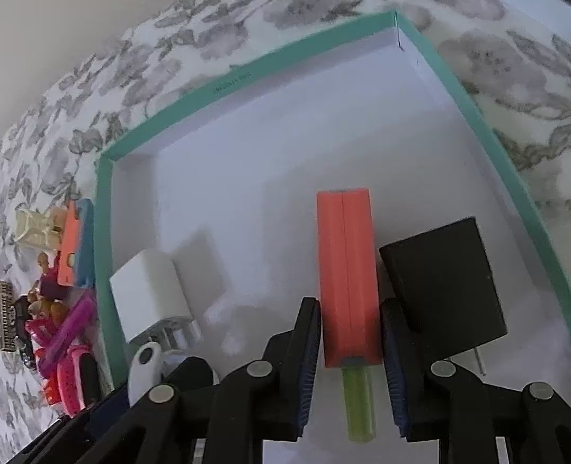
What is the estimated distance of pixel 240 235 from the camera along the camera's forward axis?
18.5 centimetres

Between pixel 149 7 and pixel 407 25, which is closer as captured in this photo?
pixel 407 25

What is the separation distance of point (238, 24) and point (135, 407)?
0.974ft

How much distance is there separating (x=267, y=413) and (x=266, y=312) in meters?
0.097

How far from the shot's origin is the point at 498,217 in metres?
0.136

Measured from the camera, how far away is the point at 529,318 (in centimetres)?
11.8

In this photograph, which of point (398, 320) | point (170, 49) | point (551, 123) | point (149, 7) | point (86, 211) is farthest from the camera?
point (149, 7)

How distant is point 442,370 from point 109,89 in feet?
1.262

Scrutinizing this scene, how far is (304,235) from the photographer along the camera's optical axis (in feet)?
0.560

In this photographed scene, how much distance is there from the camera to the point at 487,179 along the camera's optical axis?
0.142m

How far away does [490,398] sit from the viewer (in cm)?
6.2

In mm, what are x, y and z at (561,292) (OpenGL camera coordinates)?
(112, -27, -98)

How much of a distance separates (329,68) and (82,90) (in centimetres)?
34.1

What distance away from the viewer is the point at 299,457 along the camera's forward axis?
0.458 ft

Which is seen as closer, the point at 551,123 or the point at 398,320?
the point at 398,320

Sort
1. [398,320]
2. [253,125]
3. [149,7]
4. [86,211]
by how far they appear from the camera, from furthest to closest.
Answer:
[149,7]
[86,211]
[253,125]
[398,320]

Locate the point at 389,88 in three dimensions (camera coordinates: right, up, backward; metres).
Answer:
(0.061, 0.088, -0.178)

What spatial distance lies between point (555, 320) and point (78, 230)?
0.313 metres

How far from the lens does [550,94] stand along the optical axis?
14.1 centimetres

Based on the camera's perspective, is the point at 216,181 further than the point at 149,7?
No

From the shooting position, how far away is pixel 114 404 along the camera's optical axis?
136 mm

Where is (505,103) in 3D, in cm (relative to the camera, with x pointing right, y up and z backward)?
(12.8, 7.8, -15.1)

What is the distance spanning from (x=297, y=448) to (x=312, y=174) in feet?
0.486
